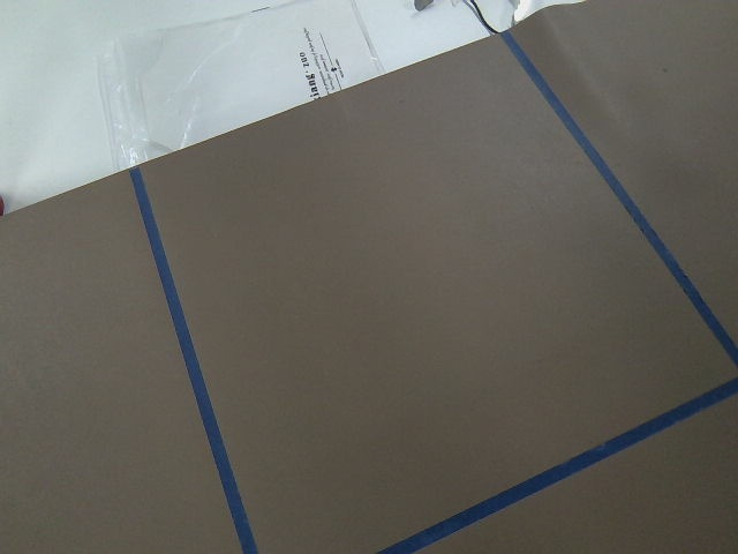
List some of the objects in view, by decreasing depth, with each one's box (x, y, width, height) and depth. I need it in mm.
1. clear plastic bag: [99, 0, 284, 169]; 666 mm
2. brown mat: [0, 16, 738, 538]; 452 mm
3. blue tape strip: [381, 379, 357, 175]; 390 mm

